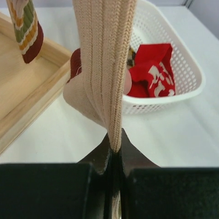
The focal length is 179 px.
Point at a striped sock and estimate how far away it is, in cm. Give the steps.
Position in the image: (26, 27)
Edge pixels: (14, 32), (40, 25)
Apparent size = sqrt((40 - 14)^2 + (32 - 25)^2) = 27 px
Physical size ≈ 3.9 cm
Depth = focal length * physical size / apparent size = 179 * 3.9 / 27 = 25.9 cm
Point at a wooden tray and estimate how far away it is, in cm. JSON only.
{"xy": [1, 86], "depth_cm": 34.4}
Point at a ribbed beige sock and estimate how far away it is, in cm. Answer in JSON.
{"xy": [106, 54], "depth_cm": 8.1}
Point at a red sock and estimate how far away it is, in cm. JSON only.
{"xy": [156, 75], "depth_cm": 38.1}
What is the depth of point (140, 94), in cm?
38.7
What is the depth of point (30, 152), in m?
0.299
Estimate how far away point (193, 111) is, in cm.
43.6
